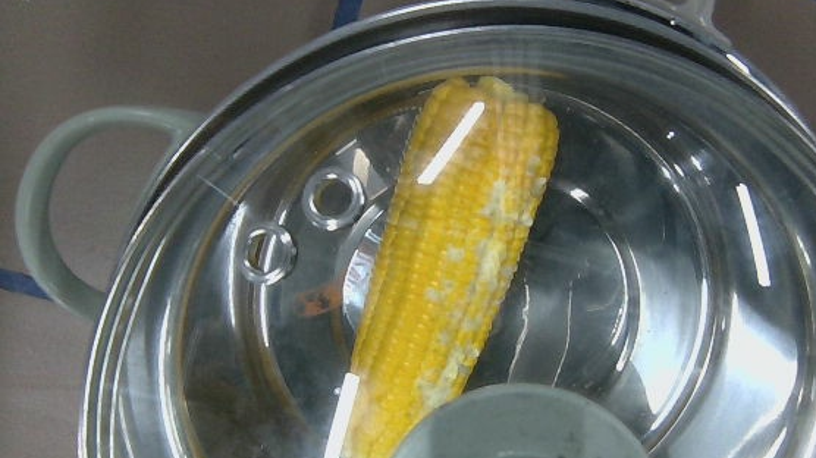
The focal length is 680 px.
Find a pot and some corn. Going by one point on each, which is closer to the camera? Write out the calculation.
Pot: pixel (709, 286), depth ≈ 27.5 cm
Corn: pixel (480, 151), depth ≈ 22.5 cm
Comparison: 22.5 < 27.5
Closer: corn
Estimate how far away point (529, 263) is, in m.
0.297
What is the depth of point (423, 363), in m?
0.251
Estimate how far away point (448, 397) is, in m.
0.260
